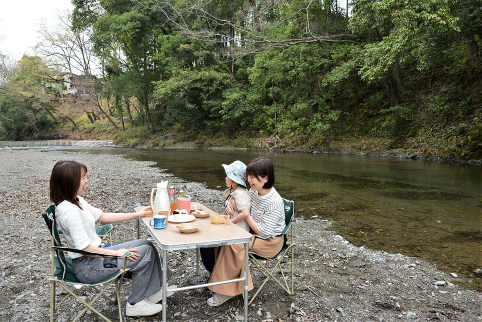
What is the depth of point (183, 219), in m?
3.09
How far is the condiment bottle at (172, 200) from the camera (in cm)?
362.6
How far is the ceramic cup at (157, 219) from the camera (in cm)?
282.2
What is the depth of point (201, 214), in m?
3.34
